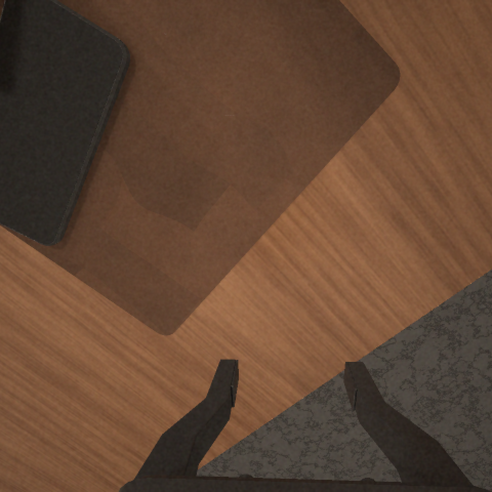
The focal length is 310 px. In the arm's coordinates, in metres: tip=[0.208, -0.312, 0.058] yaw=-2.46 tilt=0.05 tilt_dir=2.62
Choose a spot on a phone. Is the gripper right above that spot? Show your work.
Phone: at (40, 117)
Spot straight below the gripper: (283, 290)
Gap right in the picture ≈ -0.158 m
Gap up in the picture ≈ 0.128 m
Picture right, in the arm's axes = (cos(yaw), sin(yaw)) = (cos(-2.46), sin(-2.46)) = (-0.777, -0.630)
Picture up, in the arm's axes = (-sin(yaw), cos(yaw)) = (0.630, -0.777)
Move = gap right × picture right + gap up × picture up = -0.158 × (-0.777, -0.630) + 0.128 × (0.630, -0.777) = (0.203, 0.000) m
Goal = tip + move = (0.208, -0.312) + (0.203, 0.000) = (0.411, -0.312) m
Distance to move = √(0.203² + 0.000²) = 0.203 m
Lined up (within 0.02 m)? 0.203 ≥ 0.02, so no
